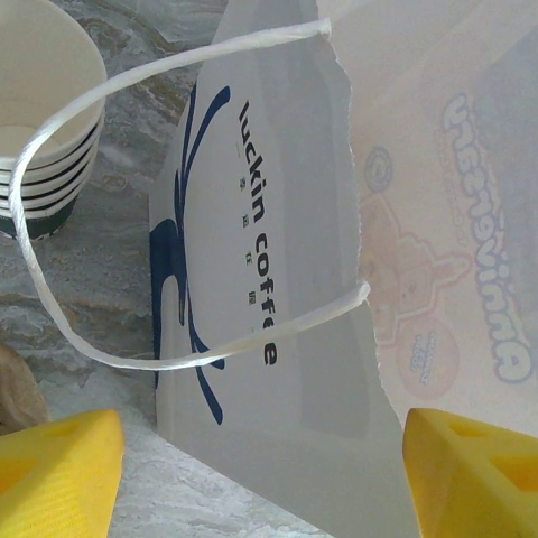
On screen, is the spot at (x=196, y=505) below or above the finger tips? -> below
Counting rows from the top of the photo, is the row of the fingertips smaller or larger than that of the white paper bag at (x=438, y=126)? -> larger
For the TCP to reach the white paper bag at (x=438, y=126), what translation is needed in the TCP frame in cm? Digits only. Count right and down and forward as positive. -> 9.2, -4.1, 17.0
